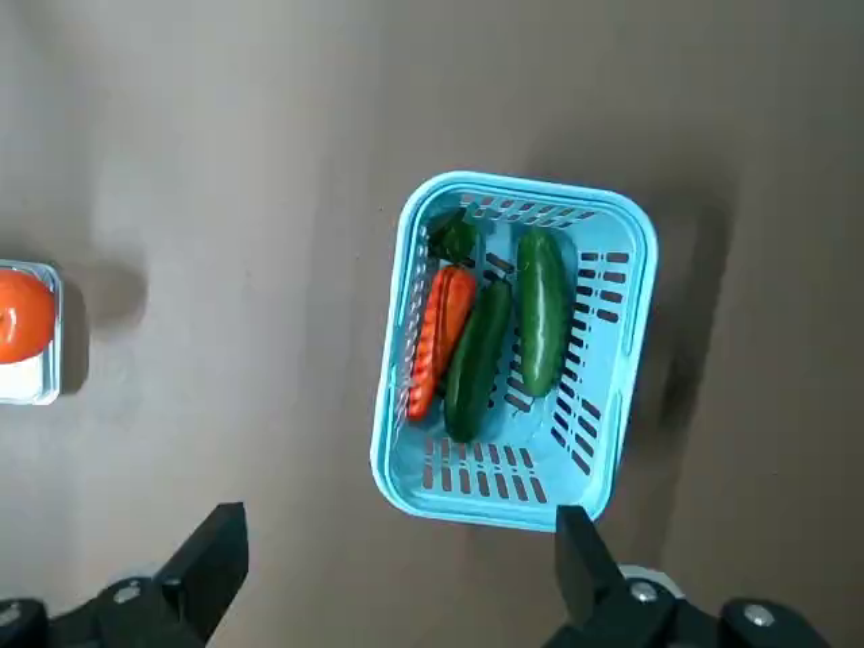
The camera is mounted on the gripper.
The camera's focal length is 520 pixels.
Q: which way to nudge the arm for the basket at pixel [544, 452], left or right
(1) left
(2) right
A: 2
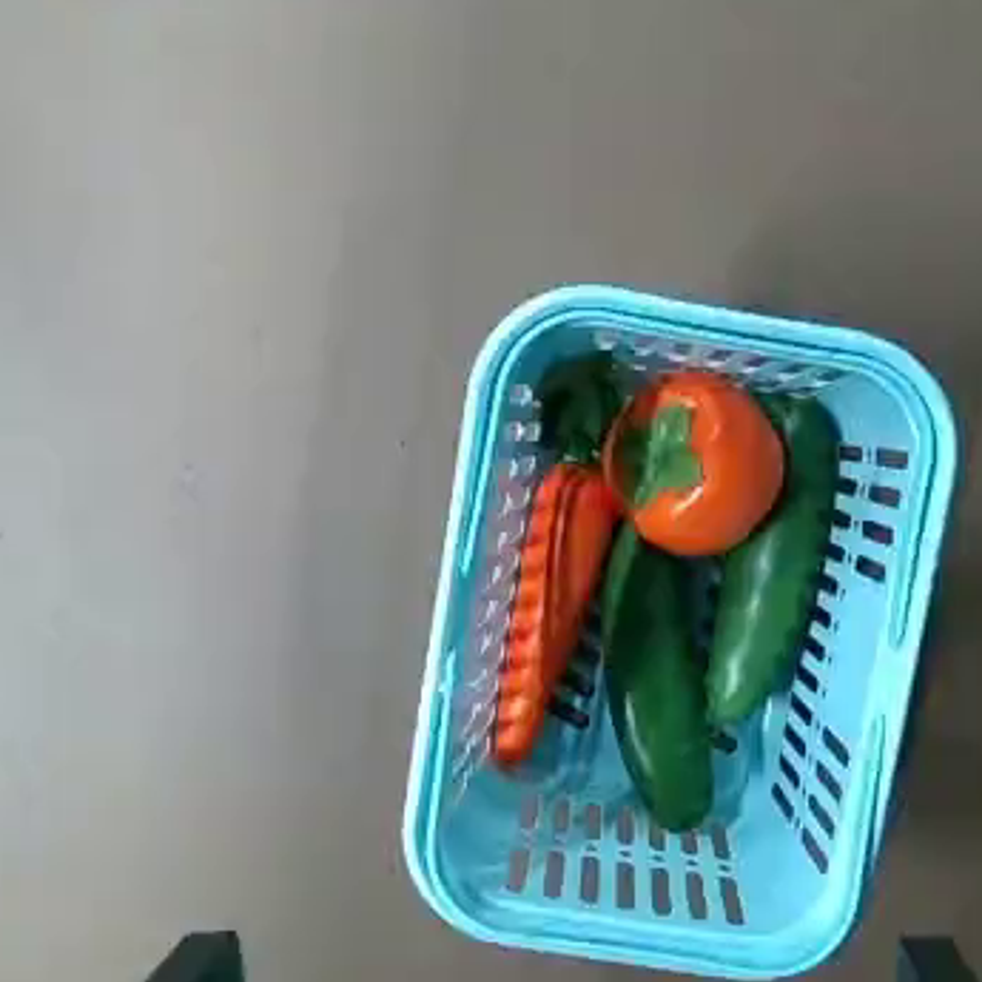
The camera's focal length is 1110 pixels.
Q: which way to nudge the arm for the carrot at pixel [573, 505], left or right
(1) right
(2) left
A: 2
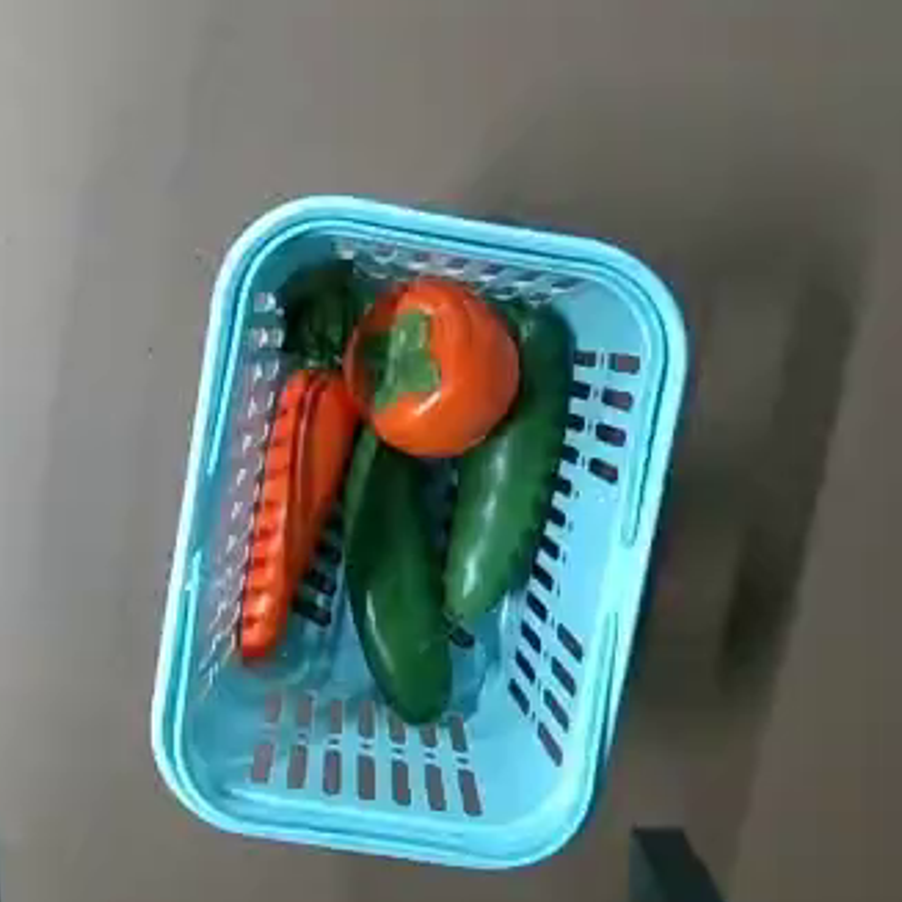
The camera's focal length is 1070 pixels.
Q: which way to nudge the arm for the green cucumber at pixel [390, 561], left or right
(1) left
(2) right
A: 2
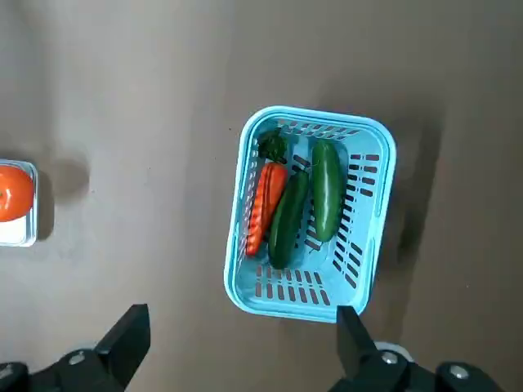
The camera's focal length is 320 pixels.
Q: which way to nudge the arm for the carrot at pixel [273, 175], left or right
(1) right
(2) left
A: 1
